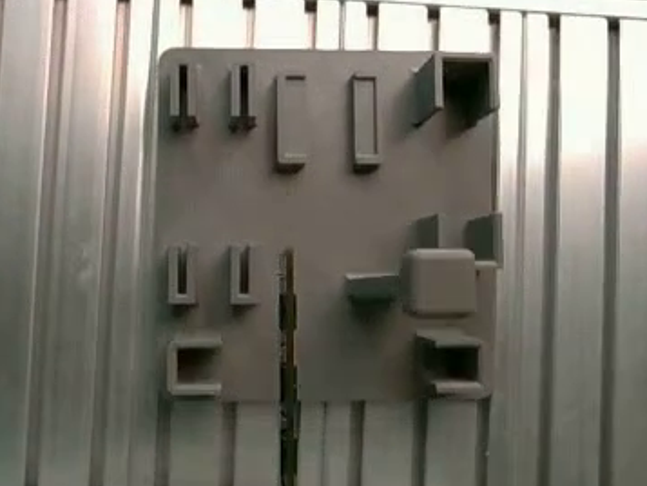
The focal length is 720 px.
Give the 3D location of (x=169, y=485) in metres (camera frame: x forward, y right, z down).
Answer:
(0.425, -0.094, 0.147)

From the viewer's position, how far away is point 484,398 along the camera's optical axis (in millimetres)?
457

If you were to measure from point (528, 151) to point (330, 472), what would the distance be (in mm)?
237

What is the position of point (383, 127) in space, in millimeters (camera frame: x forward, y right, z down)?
(453, 36, -71)

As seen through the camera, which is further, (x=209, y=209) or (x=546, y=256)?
(x=546, y=256)

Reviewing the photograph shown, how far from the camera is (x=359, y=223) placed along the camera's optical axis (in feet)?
1.476

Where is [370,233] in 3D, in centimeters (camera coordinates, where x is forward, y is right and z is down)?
(45.0, 2.8, -0.6)

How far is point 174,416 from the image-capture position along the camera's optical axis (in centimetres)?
42.9

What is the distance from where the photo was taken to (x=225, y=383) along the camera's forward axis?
43.2cm

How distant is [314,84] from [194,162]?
0.089 meters

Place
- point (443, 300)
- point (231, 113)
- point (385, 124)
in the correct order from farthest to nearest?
point (385, 124) > point (231, 113) > point (443, 300)

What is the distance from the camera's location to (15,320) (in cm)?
41.8

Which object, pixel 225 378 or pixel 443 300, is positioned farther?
pixel 225 378

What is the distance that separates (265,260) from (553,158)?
7.73 inches

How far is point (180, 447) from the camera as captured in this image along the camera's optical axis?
0.428 meters

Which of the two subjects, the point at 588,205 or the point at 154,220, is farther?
the point at 588,205

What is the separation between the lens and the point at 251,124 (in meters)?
0.435

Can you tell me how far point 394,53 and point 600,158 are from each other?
5.87 inches

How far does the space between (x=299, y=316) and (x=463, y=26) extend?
0.214 m

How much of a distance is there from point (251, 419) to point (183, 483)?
0.056 meters

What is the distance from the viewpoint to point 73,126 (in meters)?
0.432

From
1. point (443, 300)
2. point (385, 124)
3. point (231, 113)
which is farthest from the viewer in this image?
point (385, 124)

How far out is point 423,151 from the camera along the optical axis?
460mm
